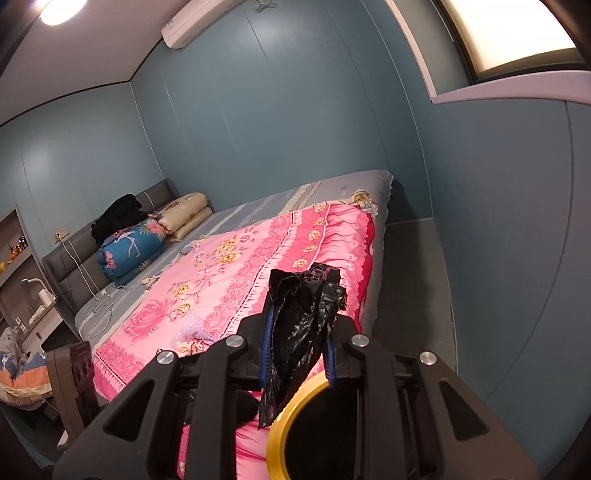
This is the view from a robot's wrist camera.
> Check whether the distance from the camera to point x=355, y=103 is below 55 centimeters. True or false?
false
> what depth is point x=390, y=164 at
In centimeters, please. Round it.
150 centimeters
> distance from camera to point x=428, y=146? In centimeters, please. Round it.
102 centimeters
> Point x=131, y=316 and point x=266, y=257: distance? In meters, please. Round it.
0.81 meters
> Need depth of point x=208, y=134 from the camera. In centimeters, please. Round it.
193 centimeters
